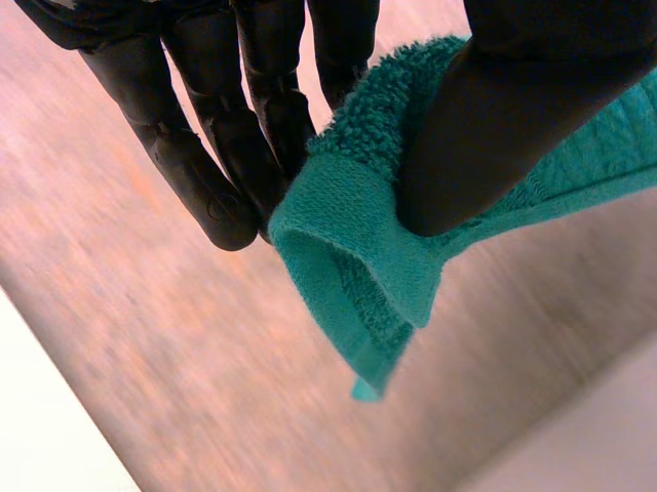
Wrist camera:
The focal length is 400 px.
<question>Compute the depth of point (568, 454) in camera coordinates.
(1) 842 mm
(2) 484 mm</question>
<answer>2</answer>
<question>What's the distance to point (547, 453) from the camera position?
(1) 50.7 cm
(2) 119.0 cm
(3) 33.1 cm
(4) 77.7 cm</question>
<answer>1</answer>
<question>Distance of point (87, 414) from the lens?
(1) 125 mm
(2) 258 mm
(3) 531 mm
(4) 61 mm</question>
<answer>3</answer>
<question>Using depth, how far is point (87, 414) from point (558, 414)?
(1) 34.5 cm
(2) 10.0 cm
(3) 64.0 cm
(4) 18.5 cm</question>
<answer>3</answer>
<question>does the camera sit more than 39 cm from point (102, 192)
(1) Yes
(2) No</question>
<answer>1</answer>
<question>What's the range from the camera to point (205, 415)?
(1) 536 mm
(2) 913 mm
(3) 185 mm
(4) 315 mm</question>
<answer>1</answer>
